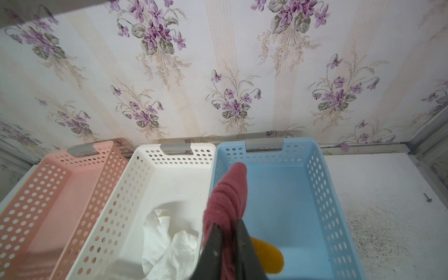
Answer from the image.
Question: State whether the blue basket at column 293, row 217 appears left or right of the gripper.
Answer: That's right.

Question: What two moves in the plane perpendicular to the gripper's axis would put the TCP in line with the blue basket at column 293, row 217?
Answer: It's 13.4 cm right and 18.5 cm down in the gripper's frame.

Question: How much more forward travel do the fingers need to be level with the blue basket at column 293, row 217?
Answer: 15.6 cm more.

